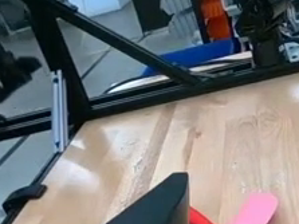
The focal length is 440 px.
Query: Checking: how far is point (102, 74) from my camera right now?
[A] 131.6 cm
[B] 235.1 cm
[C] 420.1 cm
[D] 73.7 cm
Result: C
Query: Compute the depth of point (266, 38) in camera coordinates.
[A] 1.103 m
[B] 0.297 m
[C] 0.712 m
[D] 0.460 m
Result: C
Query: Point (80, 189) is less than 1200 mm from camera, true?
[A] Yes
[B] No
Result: A
